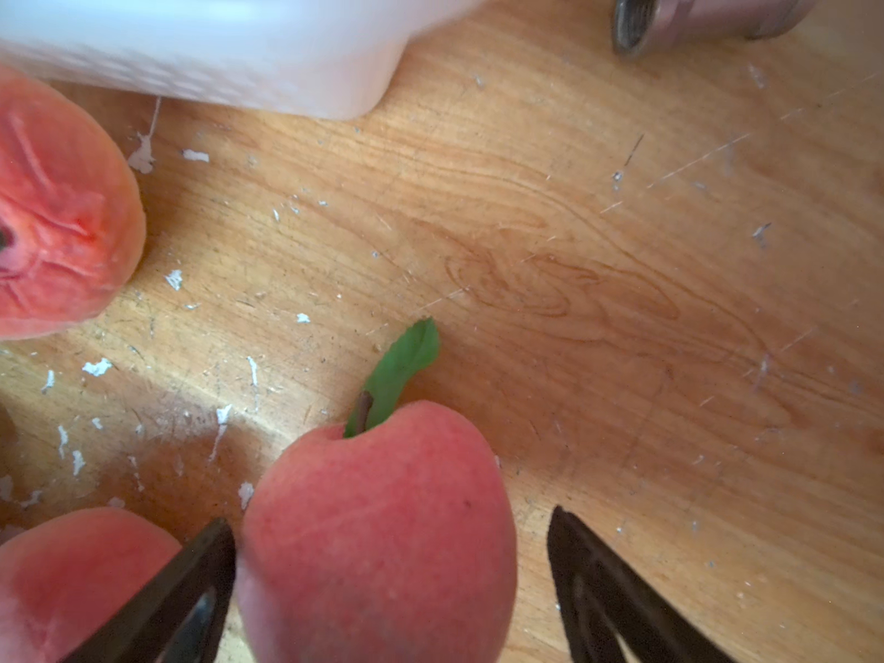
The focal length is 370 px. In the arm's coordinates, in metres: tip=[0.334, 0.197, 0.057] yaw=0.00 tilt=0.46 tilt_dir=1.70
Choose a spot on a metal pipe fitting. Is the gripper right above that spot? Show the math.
Metal pipe fitting: at (652, 24)
Going straight down, the gripper lands at: (395, 535)
Gap right in the picture ≈ 0.074 m
Gap up in the picture ≈ 0.133 m
Picture right, in the arm's axes = (cos(yaw), sin(yaw)) = (cos(0.00), sin(0.00)) = (1.000, 0.000)
Picture up, in the arm's axes = (-sin(yaw), cos(yaw)) = (0.000, 1.000)
Move = gap right · picture right + gap up · picture up = 0.074 · (1.000, 0.000) + 0.133 · (0.000, 1.000) = (0.074, 0.133) m
Goal = tip + move = (0.334, 0.197) + (0.074, 0.133) = (0.408, 0.330) m
Length of the move = √(0.074² + 0.133²) = 0.152 m
Lined up (within 0.02 m)? 0.152 ≥ 0.02, so no
